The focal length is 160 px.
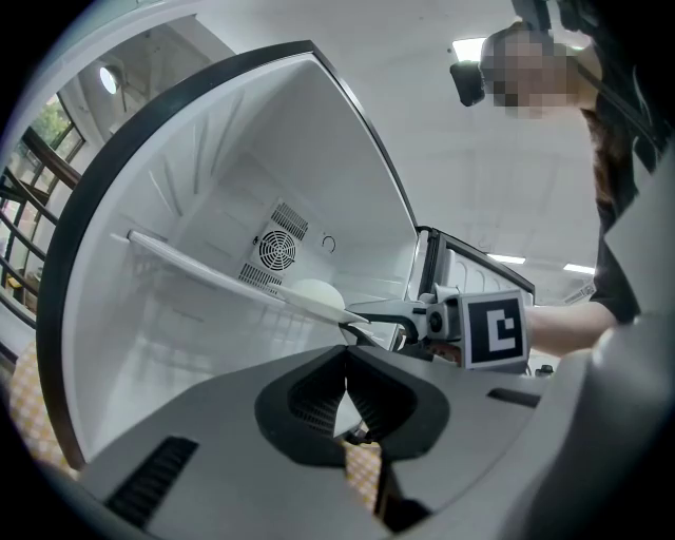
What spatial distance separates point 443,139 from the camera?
69.56 inches

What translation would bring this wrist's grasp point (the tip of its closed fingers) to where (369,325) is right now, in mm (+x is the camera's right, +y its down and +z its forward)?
(53, 62, 205)

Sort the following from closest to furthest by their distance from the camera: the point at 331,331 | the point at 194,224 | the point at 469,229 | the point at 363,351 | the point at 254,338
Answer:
the point at 363,351, the point at 194,224, the point at 254,338, the point at 331,331, the point at 469,229

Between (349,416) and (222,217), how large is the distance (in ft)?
1.40

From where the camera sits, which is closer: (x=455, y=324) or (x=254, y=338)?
(x=455, y=324)

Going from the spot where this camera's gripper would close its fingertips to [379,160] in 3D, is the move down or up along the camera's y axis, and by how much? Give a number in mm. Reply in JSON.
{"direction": "up", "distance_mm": 214}

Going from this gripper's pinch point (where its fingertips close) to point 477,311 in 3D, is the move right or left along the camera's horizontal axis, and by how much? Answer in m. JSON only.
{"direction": "right", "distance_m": 0.098}

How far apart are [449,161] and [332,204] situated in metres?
2.99

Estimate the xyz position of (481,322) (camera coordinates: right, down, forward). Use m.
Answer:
(0.108, 0.040, 0.095)

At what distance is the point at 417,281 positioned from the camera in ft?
1.04

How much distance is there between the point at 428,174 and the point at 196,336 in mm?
3383

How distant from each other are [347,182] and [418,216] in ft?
12.07

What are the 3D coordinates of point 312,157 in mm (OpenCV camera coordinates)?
(-44, -182, 227)

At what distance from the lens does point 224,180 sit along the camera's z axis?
0.22 meters

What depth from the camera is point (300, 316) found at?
373 millimetres

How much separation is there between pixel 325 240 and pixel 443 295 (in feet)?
1.02

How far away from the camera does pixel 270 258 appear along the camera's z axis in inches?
11.86

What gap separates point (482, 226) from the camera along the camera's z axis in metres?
2.72

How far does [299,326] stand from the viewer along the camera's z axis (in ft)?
1.22

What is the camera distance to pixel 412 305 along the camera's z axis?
18.9cm

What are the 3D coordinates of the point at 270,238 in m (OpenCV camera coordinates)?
(-0.137, -0.060, 0.297)

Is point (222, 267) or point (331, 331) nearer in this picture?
point (222, 267)

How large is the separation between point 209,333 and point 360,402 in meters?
0.28

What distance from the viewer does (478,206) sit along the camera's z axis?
7.977 feet

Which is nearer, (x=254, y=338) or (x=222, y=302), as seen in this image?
(x=222, y=302)

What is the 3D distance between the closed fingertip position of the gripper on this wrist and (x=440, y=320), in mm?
86

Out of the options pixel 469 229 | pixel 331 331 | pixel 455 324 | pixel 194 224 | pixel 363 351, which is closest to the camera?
pixel 363 351
